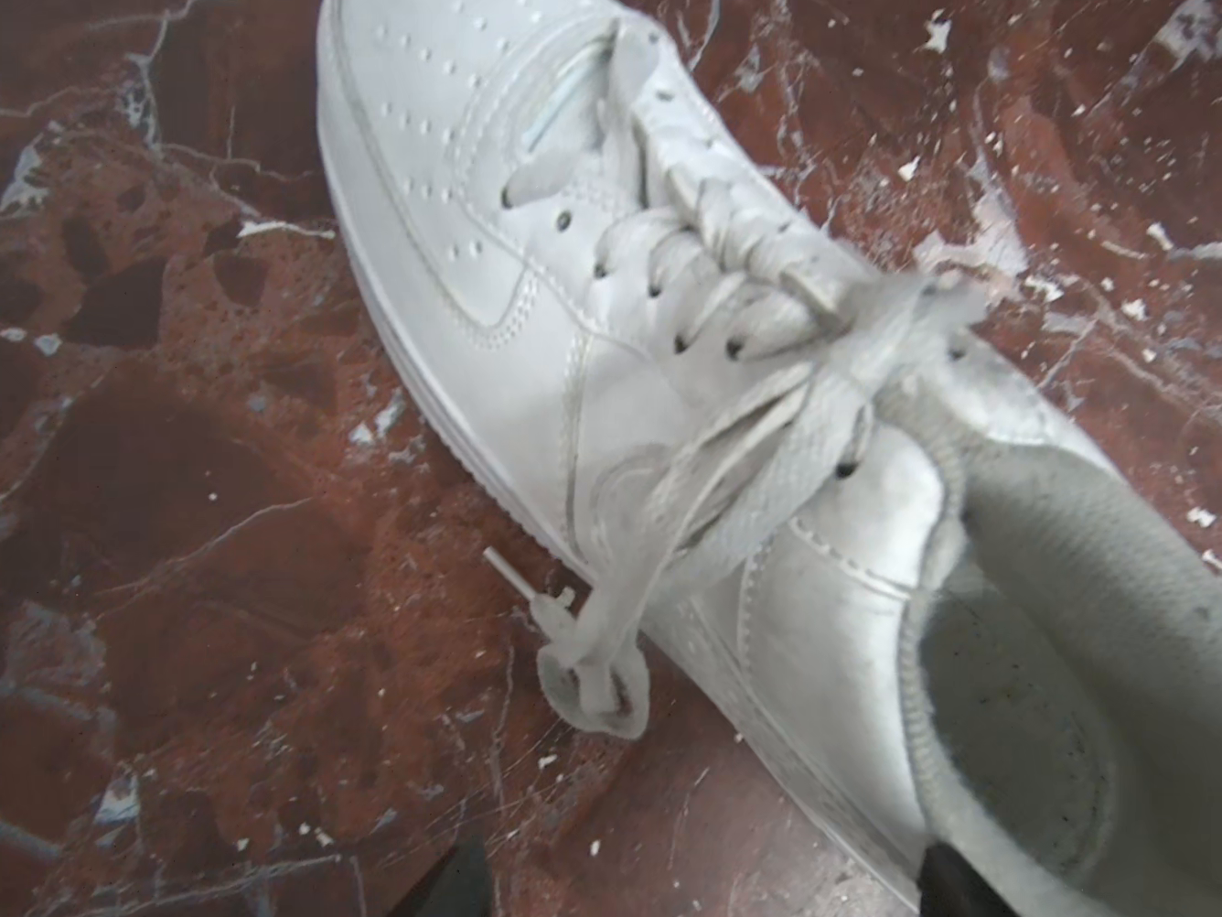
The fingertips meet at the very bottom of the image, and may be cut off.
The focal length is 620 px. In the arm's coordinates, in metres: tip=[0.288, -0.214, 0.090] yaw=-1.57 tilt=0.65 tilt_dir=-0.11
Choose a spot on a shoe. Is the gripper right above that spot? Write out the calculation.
Shoe: pixel (817, 497)
Going straight down, the gripper lands at: (670, 778)
Gap right in the picture: about 0.018 m
Gap up in the picture: about 0.055 m
Picture right, in the arm's axes = (cos(yaw), sin(yaw)) = (cos(-1.57), sin(-1.57)) = (0.001, -1.000)
Picture up, in the arm's axes = (-sin(yaw), cos(yaw)) = (1.000, 0.001)
Move = gap right * picture right + gap up * picture up = 0.018 * (0.001, -1.000) + 0.055 * (1.000, 0.001) = (0.055, -0.018) m
New position = tip + move = (0.288, -0.214) + (0.055, -0.018) = (0.343, -0.232) m
Length of the move = sqrt(0.055^2 + (-0.018)^2) = 0.058 m
Lined up (within 0.02 m)? 0.058 >= 0.02, so no
